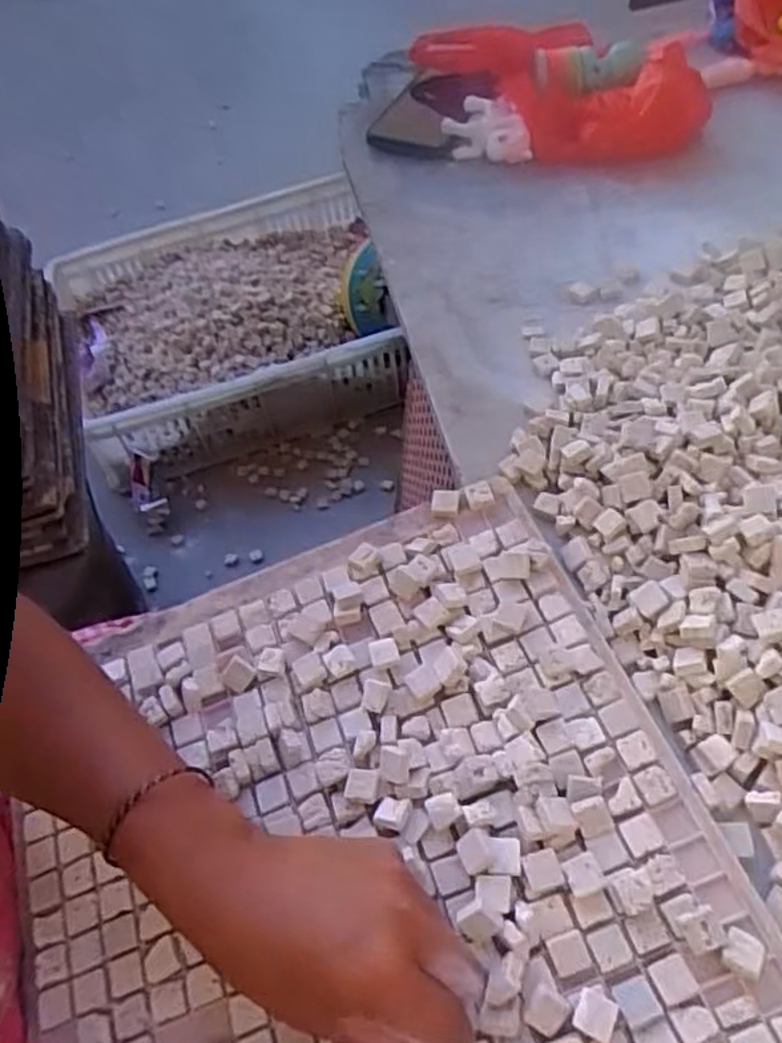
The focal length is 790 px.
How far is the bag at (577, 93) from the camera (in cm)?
72.2
